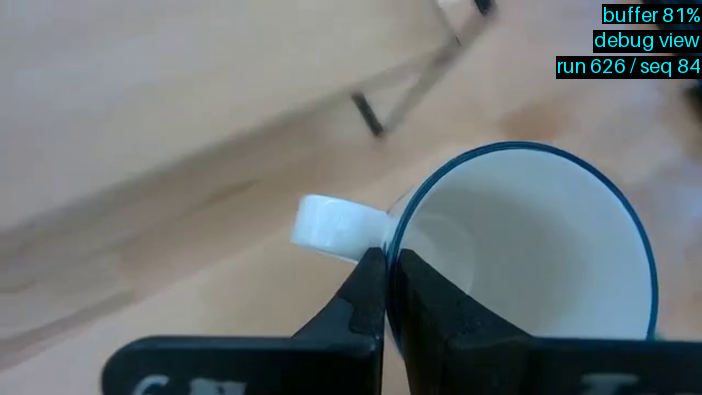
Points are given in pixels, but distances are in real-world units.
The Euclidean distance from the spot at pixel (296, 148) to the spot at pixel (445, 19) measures 23 centimetres.
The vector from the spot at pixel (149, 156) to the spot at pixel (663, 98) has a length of 62 centimetres.
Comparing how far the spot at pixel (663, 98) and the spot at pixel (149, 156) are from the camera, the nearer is the spot at pixel (149, 156).
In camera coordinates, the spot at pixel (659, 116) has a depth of 46 centimetres.
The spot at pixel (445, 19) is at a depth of 40 centimetres.
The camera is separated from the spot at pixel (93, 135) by 28 centimetres.
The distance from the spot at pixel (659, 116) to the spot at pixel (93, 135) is 64 centimetres.
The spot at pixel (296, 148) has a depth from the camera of 33 centimetres.
